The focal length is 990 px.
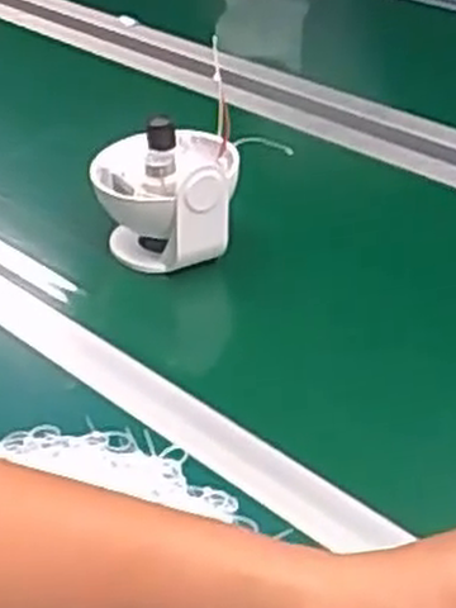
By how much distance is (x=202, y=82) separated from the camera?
121.7 centimetres

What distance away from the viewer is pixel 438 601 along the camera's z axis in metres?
0.31

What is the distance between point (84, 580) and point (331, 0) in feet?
4.60

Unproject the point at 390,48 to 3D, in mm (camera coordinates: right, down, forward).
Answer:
(268, -421, 1611)

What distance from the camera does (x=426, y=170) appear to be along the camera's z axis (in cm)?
99.2

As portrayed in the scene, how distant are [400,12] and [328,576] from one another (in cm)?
139.5

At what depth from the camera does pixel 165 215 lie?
2.520ft

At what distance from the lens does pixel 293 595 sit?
32.4 centimetres

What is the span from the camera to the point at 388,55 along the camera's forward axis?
161.8 cm

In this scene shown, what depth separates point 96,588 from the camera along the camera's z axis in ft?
1.11

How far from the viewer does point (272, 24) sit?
5.323ft

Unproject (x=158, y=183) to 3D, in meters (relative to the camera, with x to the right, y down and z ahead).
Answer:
(-0.053, -0.093, 0.750)

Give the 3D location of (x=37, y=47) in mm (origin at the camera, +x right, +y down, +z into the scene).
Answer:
(-267, -360, 1368)

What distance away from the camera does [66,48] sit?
133.3cm

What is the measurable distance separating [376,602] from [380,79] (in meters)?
1.43
